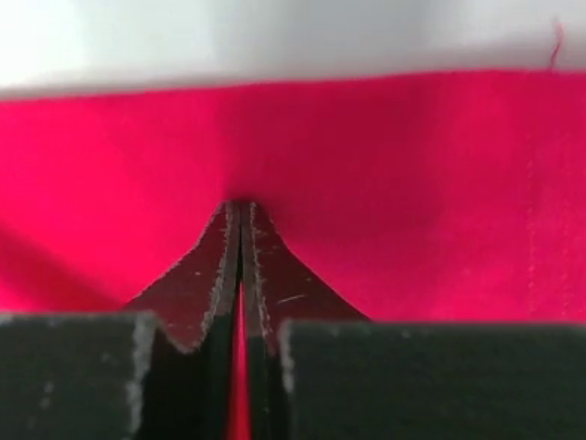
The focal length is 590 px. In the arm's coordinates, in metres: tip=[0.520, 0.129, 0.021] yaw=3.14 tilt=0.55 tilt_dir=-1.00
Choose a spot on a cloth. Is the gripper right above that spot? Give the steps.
Cloth: at (440, 194)
Spot straight below the gripper: (248, 202)
Offset right in the image ≈ 0.047 m
Offset up in the image ≈ 0.010 m
Image right, in the arm's axes = (cos(yaw), sin(yaw)) = (cos(3.14), sin(3.14)) = (-1.000, 0.002)
Image up, in the arm's axes = (-sin(yaw), cos(yaw)) = (-0.002, -1.000)
Move = offset right × image right + offset up × image up = 0.047 × (-1.000, 0.002) + 0.010 × (-0.002, -1.000) = (-0.047, -0.010) m
Target = tip + move = (0.520, 0.129) + (-0.047, -0.010) = (0.473, 0.119) m
Distance to move = √((-0.047)² + (-0.010)²) = 0.048 m
Lined up (within 0.02 m)? 0.048 ≥ 0.02, so no
